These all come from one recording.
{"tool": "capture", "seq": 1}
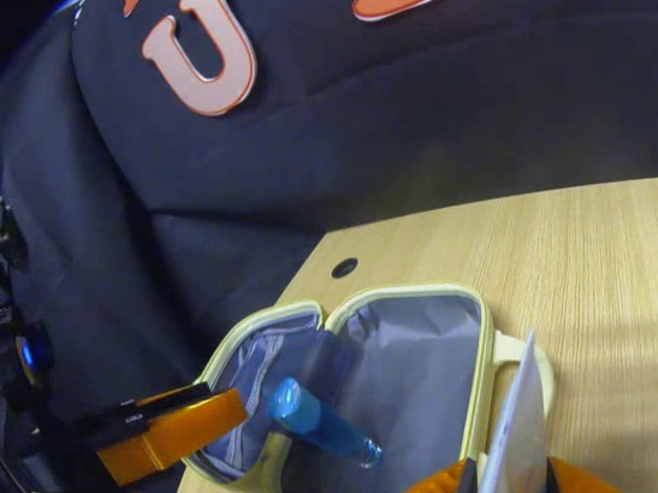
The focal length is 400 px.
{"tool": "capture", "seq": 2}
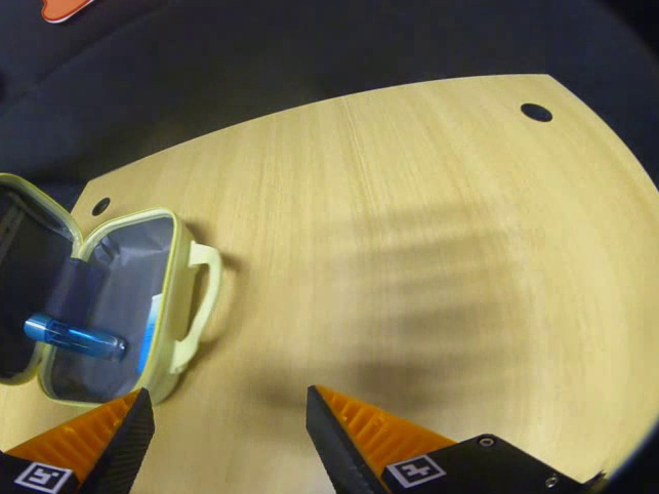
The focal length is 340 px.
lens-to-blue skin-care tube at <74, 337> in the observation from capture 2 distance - 12.4 inches
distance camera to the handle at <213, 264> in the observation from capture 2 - 13.5 inches
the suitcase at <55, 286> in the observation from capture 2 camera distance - 14.0 inches
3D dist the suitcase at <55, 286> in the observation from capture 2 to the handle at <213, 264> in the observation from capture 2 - 10.8 inches
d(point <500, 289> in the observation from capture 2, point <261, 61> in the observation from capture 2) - 19.4 inches
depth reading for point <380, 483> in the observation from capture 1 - 12.6 inches
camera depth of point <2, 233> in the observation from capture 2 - 11.0 inches
